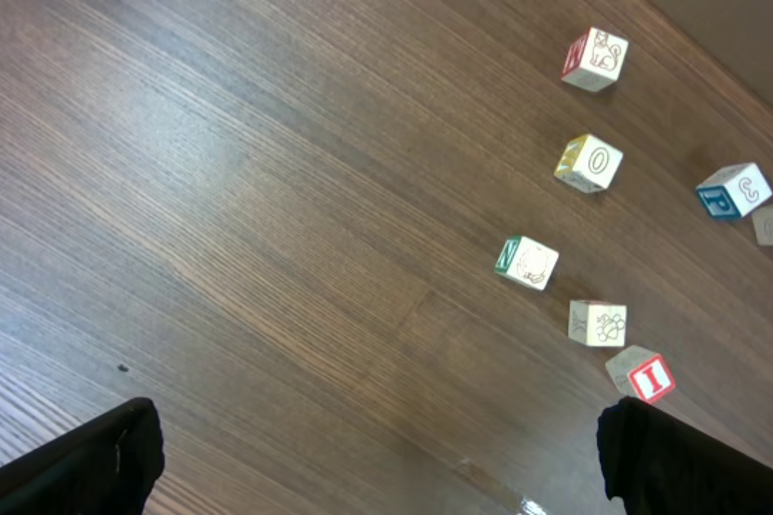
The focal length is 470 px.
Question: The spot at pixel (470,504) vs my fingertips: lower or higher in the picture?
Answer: Lower.

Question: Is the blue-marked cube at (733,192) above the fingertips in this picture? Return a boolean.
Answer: True.

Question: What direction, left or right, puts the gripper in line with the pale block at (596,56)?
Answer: Right.

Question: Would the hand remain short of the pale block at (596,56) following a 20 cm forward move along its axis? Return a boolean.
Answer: True

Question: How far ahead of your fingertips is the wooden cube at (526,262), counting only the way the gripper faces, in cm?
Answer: 22.3 cm.

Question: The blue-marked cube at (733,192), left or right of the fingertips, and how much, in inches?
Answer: Right 10.2 in.

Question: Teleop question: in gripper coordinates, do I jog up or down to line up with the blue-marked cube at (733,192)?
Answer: Down.

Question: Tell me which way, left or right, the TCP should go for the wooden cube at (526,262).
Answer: Right.

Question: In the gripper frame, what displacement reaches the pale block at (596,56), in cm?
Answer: Right 14.8 cm; up 5.7 cm; forward 28.9 cm.

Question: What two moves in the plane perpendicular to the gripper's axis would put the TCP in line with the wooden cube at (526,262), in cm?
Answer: Right 9.7 cm; down 7.5 cm.

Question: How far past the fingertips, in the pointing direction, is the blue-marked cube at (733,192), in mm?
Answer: 261 mm.

